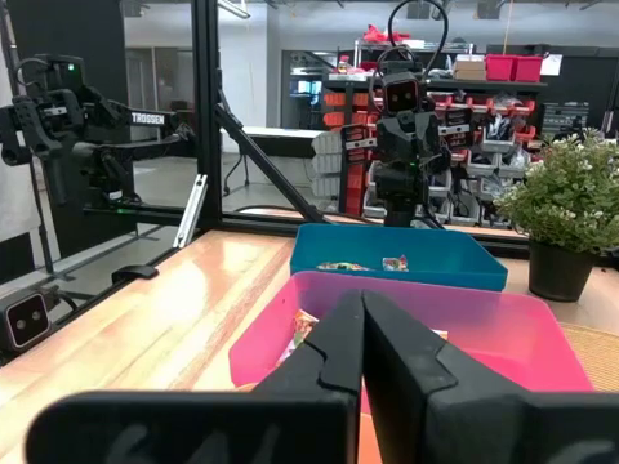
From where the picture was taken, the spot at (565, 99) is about 4.24 m away.
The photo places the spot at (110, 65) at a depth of 2.77 m.
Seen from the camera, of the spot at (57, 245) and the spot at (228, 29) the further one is the spot at (228, 29).
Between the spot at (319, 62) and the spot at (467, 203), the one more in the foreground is the spot at (467, 203).
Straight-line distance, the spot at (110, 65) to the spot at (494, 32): 3.88 m.
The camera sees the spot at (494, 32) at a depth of 4.44 m.
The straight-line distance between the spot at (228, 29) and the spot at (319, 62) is 1.14 m.
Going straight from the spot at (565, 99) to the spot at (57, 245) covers 4.83 m.
